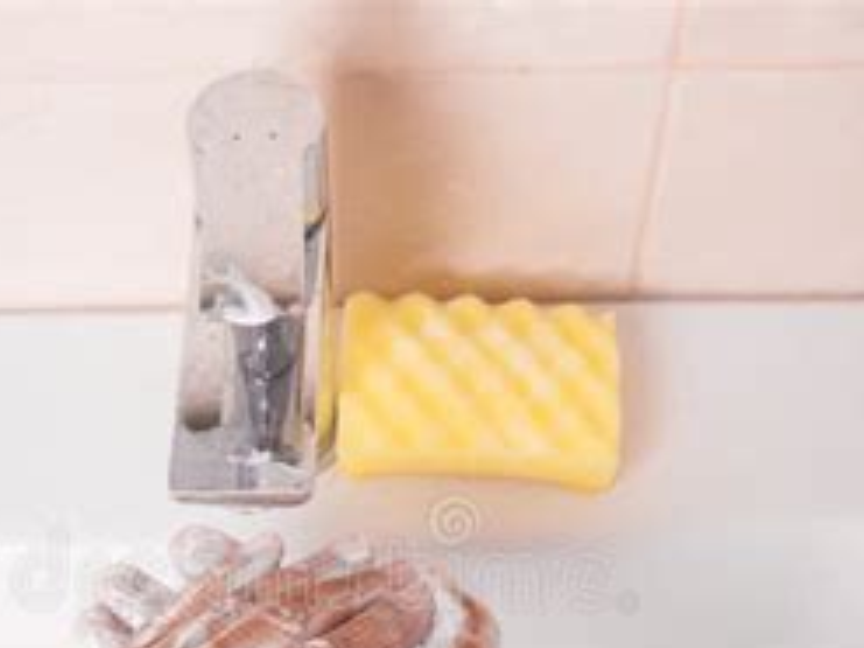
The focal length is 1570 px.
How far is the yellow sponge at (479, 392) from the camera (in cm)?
65.1
